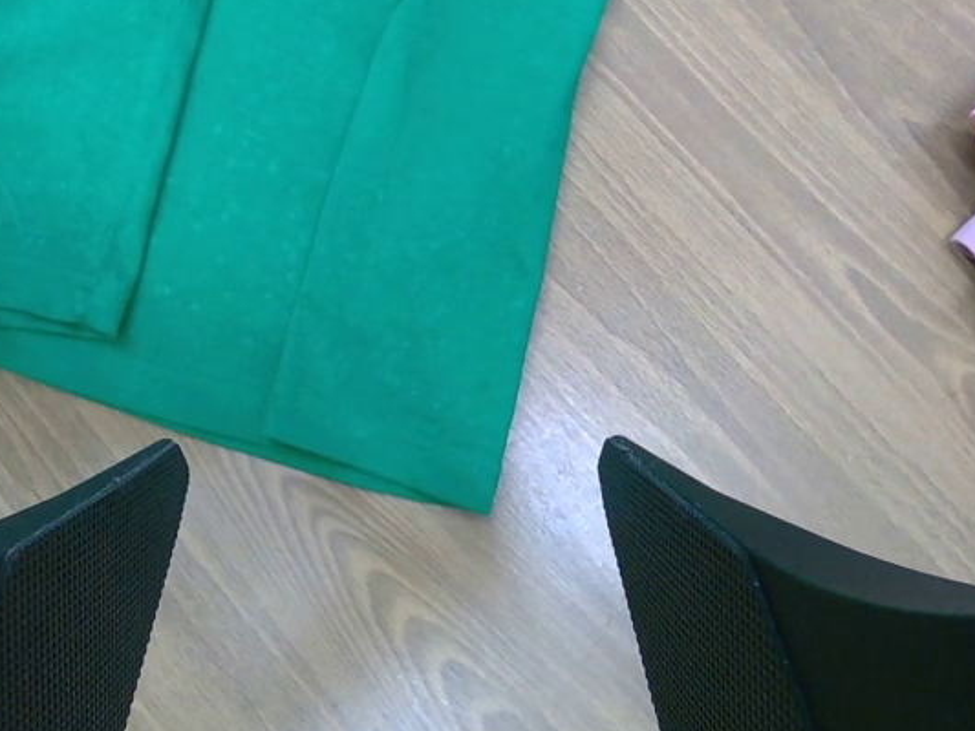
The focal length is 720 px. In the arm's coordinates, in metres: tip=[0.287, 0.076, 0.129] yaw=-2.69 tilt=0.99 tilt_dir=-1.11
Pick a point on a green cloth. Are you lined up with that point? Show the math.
Green cloth: pixel (231, 165)
Going straight down, the gripper lands at: (403, 452)
Gap right in the image ~ -0.065 m
Gap up in the image ~ 0.109 m
Image right, in the arm's axes = (cos(yaw), sin(yaw)) = (cos(-2.69), sin(-2.69)) = (-0.900, -0.436)
Image up, in the arm's axes = (-sin(yaw), cos(yaw)) = (0.436, -0.900)
Move = gap right * image right + gap up * image up = -0.065 * (-0.900, -0.436) + 0.109 * (0.436, -0.900) = (0.106, -0.070) m
Goal = tip + move = (0.287, 0.076) + (0.106, -0.070) = (0.393, 0.006) m
Length of the move = sqrt(0.106**2 + (-0.070)**2) = 0.127 m
Lined up (within 0.02 m)? 0.127 >= 0.02, so no
